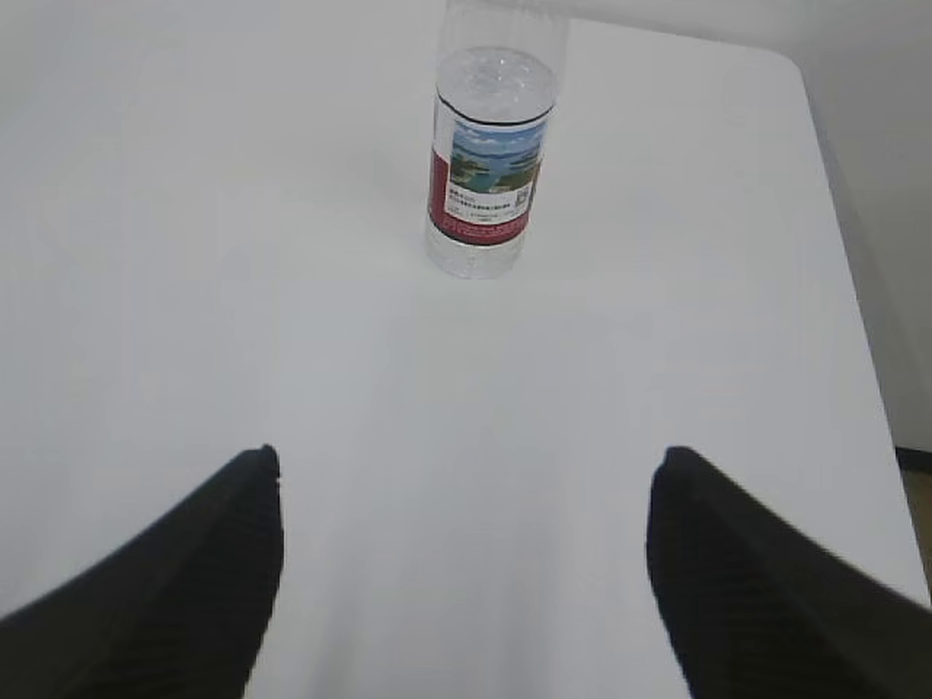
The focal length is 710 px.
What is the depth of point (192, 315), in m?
0.407
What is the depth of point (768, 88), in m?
0.600
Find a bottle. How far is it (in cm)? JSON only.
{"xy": [503, 51], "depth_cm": 32.5}
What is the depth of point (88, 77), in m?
0.510
